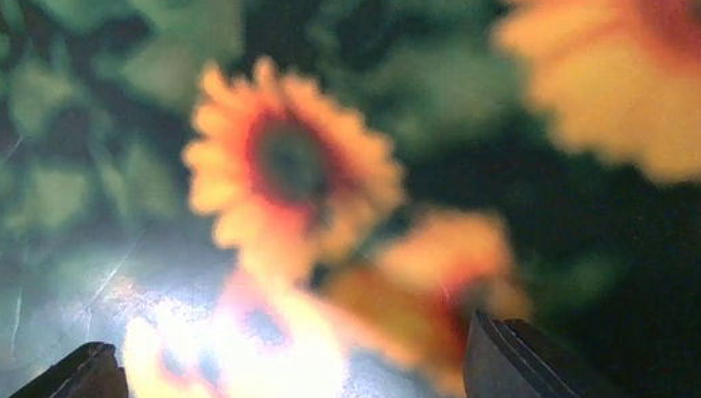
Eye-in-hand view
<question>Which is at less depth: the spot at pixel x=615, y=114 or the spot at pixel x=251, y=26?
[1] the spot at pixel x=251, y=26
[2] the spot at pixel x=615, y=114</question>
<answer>[2]</answer>
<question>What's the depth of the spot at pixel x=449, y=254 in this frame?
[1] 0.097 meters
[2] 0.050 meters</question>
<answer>[1]</answer>
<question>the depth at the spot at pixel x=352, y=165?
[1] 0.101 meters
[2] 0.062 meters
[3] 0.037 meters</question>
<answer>[1]</answer>
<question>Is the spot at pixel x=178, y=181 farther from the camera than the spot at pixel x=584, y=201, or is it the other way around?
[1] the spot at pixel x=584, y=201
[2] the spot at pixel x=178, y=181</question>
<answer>[2]</answer>
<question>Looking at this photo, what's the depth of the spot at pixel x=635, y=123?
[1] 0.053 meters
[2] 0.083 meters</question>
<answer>[2]</answer>
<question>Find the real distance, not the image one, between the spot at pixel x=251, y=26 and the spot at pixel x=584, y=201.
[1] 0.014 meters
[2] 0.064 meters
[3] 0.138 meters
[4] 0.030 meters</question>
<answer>[2]</answer>
